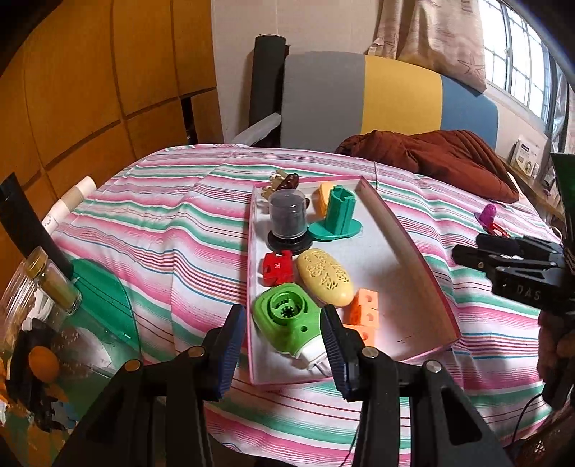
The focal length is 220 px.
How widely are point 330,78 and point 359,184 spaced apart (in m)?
0.766

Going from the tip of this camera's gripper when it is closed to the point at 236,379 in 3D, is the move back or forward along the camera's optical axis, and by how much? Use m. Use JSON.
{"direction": "forward", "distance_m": 0.034}

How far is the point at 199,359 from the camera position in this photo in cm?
7.1

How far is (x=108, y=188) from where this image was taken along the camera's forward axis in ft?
1.543

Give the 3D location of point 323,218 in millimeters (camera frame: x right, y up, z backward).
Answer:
(59, 45, -310)

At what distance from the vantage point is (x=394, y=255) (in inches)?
9.86

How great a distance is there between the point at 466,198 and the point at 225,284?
1.745 ft

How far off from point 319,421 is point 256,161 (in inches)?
19.06

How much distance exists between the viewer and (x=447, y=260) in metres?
0.260

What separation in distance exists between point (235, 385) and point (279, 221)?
0.568 ft

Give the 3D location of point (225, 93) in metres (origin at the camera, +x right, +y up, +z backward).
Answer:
(-0.365, 1.014, -1.125)

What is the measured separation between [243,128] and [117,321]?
4.610ft

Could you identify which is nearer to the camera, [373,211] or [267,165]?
[373,211]

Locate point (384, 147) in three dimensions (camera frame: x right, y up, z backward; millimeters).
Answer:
(242, 246, -444)

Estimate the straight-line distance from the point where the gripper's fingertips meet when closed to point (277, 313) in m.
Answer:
0.044

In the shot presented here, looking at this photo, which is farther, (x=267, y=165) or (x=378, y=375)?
(x=267, y=165)

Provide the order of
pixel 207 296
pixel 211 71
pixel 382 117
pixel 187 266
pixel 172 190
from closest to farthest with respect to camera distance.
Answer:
pixel 207 296 < pixel 187 266 < pixel 172 190 < pixel 382 117 < pixel 211 71

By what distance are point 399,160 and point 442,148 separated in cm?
25.2

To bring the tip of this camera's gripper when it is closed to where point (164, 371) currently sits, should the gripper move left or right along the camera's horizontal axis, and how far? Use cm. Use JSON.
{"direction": "left", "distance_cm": 4.5}

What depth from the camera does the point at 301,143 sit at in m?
0.964

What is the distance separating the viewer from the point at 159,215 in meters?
0.345

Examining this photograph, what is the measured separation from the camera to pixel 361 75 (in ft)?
2.270

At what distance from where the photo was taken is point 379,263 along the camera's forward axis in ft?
0.804

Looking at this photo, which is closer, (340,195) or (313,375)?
(313,375)

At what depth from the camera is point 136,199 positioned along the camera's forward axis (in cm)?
39.7

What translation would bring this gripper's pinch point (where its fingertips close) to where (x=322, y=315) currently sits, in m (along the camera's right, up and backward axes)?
(0.021, 0.001, 0.020)

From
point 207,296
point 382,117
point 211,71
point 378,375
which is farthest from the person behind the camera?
point 211,71
